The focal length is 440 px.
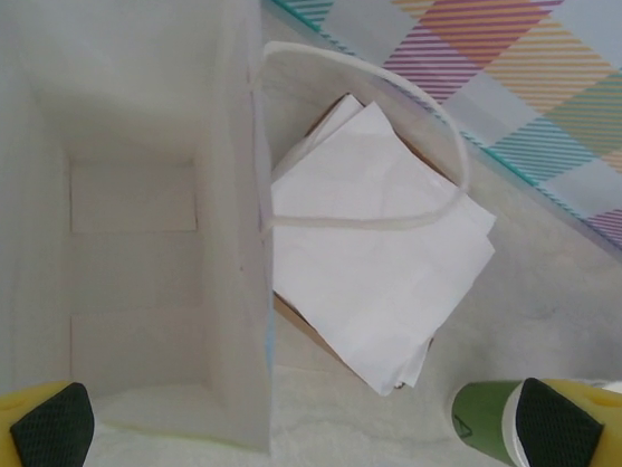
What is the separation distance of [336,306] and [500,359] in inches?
9.37

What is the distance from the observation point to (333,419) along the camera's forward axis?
1.369 ft

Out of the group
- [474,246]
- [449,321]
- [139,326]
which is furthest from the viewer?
[449,321]

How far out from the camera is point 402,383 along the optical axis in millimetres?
386

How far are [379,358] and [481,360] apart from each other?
0.172m

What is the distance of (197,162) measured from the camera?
0.415 m

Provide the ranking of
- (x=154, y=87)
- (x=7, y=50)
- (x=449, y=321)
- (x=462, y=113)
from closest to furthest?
(x=7, y=50) → (x=154, y=87) → (x=449, y=321) → (x=462, y=113)

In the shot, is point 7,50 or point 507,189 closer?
point 7,50

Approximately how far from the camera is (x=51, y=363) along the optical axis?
0.311 metres

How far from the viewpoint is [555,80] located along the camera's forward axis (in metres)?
0.454

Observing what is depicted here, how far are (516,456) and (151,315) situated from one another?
32.7 cm

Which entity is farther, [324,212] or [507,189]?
[507,189]

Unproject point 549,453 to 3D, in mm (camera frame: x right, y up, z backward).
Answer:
(45, -42, -83)

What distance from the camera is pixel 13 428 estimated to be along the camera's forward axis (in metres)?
0.068

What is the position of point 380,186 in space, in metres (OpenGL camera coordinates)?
(0.066, 0.045, -0.422)

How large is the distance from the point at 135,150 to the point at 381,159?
0.228 metres

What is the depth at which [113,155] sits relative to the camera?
38.9 centimetres

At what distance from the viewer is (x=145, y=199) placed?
407 millimetres

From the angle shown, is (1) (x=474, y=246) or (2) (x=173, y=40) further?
(1) (x=474, y=246)

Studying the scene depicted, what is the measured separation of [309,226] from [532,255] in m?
0.320

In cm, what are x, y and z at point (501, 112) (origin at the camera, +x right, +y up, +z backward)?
(22.4, 14.2, -51.8)

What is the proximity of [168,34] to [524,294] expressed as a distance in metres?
0.480

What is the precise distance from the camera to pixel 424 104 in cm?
55.7
